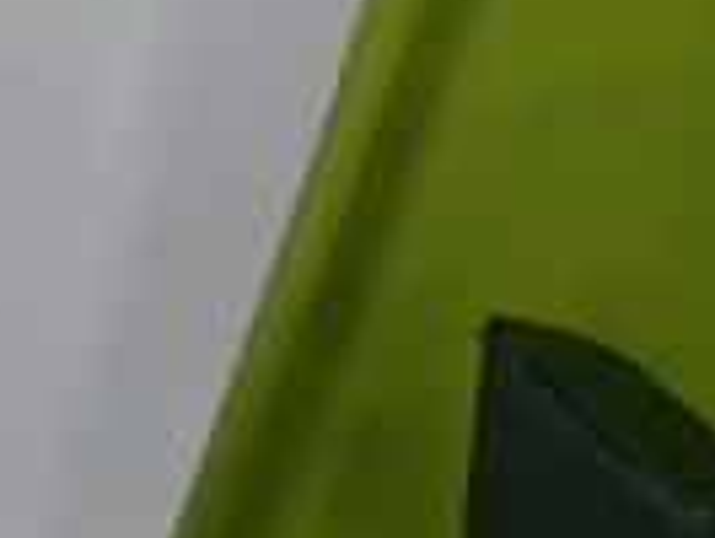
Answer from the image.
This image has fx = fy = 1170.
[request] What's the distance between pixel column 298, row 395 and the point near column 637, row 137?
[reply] That's roughly 1.9 inches.
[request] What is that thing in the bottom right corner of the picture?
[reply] A dark, pointed object
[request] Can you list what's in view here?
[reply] A green surface with a raised edge, a dark pointed object, and a pale grey surface.
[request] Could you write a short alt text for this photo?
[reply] Blurry close-up of a dark pointed shape against a green surface, with pale grey to the left.
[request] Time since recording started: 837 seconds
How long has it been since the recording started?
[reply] 837 seconds
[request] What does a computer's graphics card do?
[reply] It processes and produces the images that are shown on the screen.
